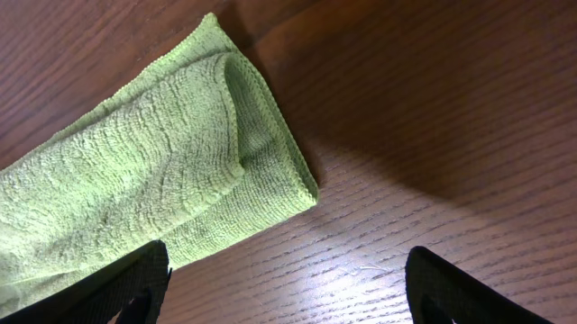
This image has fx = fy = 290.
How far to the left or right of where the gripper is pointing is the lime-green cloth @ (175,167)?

Roughly 5.6 cm left.

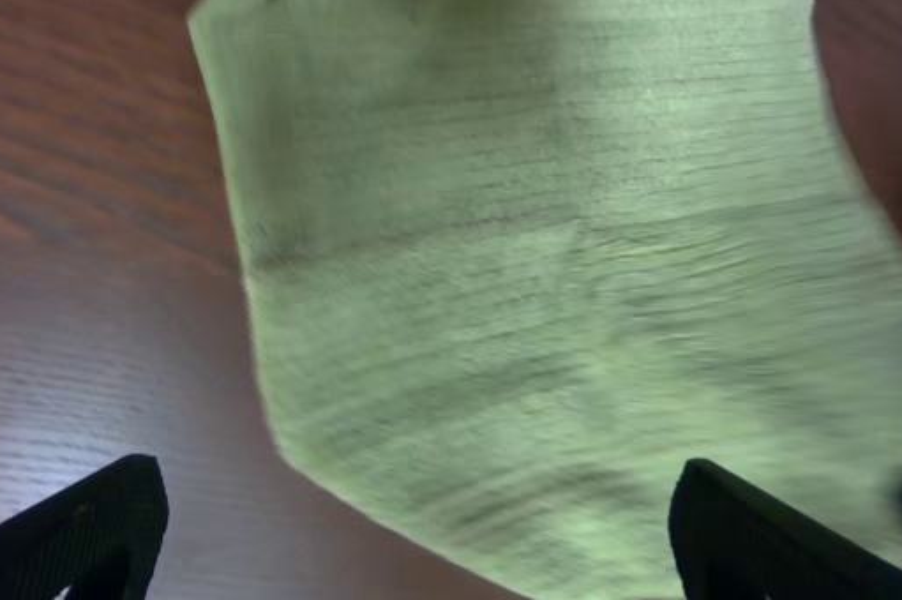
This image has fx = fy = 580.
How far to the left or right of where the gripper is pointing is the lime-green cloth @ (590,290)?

Roughly 8.5 cm right.

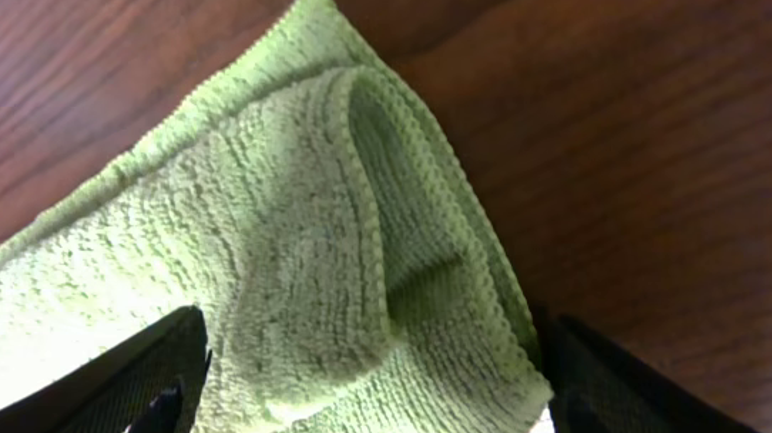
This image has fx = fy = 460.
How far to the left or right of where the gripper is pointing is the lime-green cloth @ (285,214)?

Roughly 1.9 cm left.

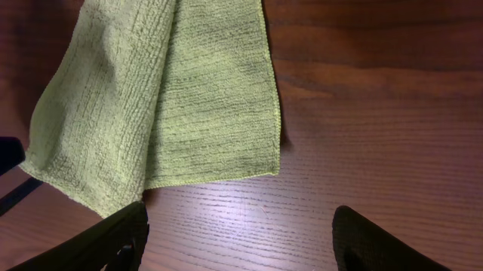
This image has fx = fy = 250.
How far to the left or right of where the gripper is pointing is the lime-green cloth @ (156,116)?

Roughly 7.4 cm left.

